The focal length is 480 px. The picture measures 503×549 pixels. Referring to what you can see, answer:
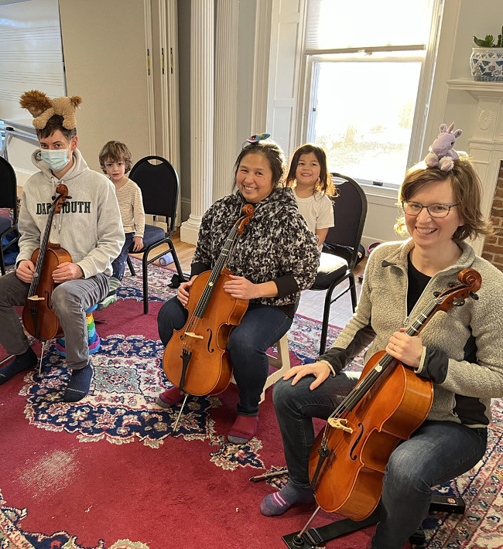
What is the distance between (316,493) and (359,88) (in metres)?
3.36

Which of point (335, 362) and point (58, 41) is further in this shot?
point (58, 41)

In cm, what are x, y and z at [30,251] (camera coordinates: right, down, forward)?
(-98, -10, 212)

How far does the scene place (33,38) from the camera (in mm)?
5574

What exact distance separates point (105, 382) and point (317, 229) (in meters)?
1.22

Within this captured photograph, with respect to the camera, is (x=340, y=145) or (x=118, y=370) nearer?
(x=118, y=370)

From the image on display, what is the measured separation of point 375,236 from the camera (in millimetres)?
3904

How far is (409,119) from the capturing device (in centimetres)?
361

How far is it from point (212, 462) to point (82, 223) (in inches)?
45.4

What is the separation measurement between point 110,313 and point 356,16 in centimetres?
283

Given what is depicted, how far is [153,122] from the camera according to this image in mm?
4223

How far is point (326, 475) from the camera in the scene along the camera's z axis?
4.09 feet

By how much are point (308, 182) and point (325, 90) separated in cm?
205

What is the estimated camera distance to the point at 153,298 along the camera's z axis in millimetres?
2973

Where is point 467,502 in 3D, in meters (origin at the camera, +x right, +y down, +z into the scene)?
(0.70, 0.75, 1.56)

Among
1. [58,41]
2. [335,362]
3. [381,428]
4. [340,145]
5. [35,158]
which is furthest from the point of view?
[58,41]

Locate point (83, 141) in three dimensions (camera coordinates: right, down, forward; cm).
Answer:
(-174, -138, 497)

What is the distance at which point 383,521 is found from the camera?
46.0 inches

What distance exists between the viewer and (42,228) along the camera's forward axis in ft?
6.92

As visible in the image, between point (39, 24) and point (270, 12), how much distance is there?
123 inches

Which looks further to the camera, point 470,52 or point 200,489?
point 470,52

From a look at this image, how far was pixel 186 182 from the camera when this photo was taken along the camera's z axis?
4527mm

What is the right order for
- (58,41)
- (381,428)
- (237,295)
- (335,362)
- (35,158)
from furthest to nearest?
1. (58,41)
2. (35,158)
3. (237,295)
4. (335,362)
5. (381,428)
